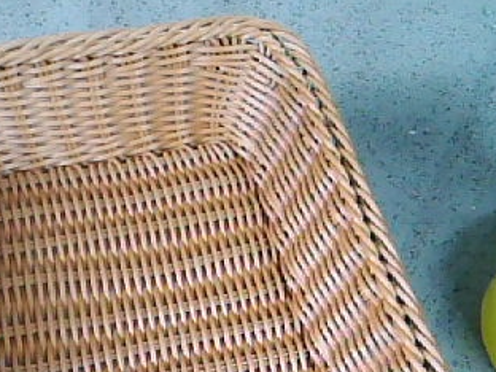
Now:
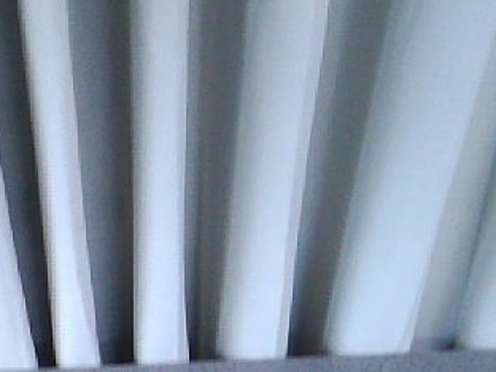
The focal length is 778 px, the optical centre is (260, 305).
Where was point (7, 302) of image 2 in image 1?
out of view
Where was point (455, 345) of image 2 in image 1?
out of view
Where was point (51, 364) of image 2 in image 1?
out of view
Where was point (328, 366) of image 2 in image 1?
out of view
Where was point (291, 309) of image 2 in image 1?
out of view
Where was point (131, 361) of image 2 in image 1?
out of view
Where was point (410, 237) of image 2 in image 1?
out of view
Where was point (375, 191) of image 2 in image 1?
out of view
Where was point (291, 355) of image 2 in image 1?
out of view
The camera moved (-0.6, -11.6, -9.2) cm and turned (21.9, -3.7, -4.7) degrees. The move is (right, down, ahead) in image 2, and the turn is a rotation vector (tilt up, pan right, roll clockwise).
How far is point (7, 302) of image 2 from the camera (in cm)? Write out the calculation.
Match in image 1: out of view, so can't triangulate
Depth by eye ≈ 66.1 cm
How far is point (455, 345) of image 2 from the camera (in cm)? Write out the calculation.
Match in image 1: out of view, so can't triangulate
Depth by eye ≈ 77.6 cm
